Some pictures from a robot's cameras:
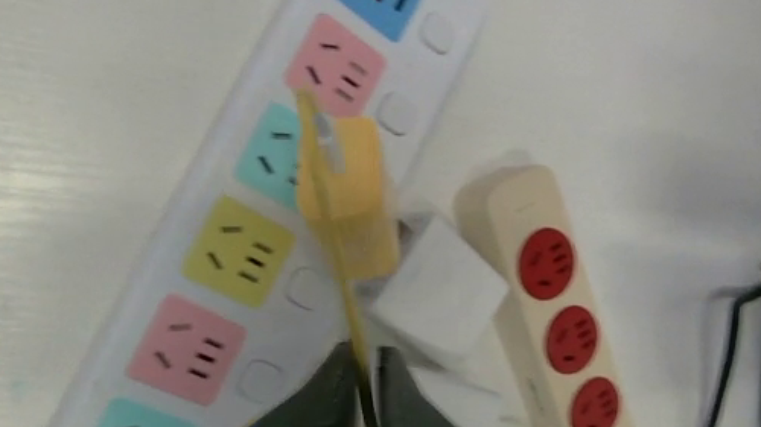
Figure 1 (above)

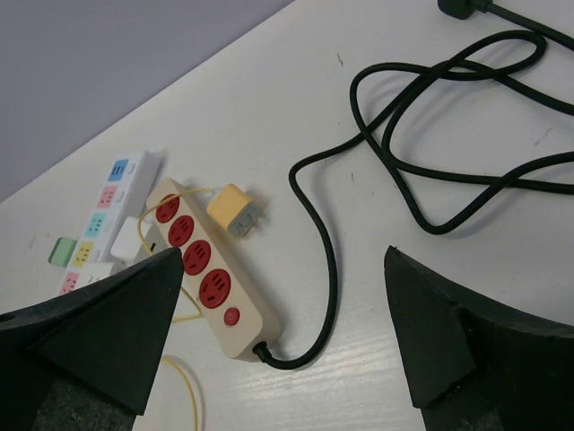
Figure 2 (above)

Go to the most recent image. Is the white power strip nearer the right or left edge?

left

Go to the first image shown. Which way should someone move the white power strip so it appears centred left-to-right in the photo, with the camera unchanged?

right

